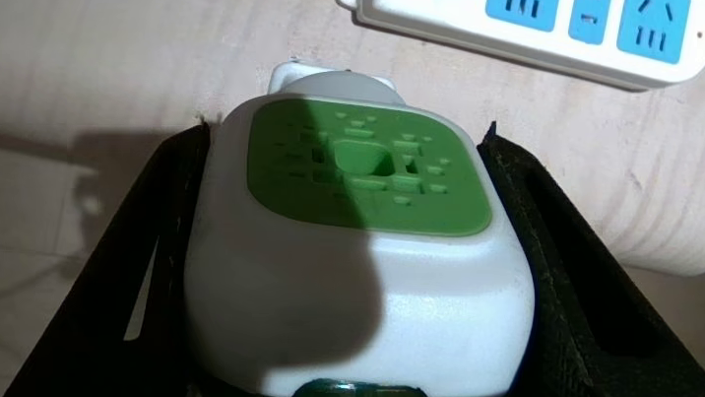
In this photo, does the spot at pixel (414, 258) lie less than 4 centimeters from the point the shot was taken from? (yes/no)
no
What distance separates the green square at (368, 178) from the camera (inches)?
about 3.4 inches
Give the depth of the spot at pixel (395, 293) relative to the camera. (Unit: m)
about 0.074 meters
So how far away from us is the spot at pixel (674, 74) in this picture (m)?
about 0.321 meters
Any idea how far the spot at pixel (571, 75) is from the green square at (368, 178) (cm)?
about 27.1 centimeters
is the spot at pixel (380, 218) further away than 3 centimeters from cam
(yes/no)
yes
